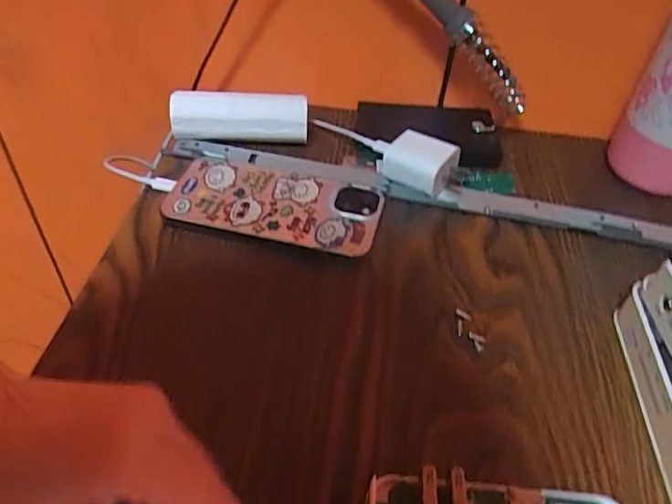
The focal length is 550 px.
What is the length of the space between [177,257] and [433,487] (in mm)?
207

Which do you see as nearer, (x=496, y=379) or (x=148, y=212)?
(x=496, y=379)

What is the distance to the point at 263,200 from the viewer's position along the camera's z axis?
37.5cm

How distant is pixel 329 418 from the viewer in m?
0.28

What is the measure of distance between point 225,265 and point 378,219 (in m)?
0.10

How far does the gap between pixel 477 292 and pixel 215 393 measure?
0.17 meters

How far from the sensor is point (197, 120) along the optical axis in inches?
16.22

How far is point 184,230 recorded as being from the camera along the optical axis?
0.36 m

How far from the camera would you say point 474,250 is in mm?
362

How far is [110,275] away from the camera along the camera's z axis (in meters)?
0.34

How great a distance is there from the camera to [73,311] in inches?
12.24

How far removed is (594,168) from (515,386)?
23.8 centimetres

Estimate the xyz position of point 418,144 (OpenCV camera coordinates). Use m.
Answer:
(0.059, -0.077, 0.389)

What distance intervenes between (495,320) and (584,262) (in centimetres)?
8.8

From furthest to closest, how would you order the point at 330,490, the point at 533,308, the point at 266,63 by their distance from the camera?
the point at 266,63
the point at 533,308
the point at 330,490

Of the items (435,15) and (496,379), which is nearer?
(496,379)

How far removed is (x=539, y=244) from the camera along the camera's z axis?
373 millimetres

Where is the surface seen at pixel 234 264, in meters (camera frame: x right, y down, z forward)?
(-0.064, 0.008, 0.344)

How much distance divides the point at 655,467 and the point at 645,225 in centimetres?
16.8

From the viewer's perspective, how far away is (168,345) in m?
0.30

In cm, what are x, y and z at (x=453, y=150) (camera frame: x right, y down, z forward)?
(8.1, -7.1, 37.8)

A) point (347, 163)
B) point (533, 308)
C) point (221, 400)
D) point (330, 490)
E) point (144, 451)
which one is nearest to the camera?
point (144, 451)

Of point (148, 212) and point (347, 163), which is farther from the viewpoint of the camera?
point (347, 163)
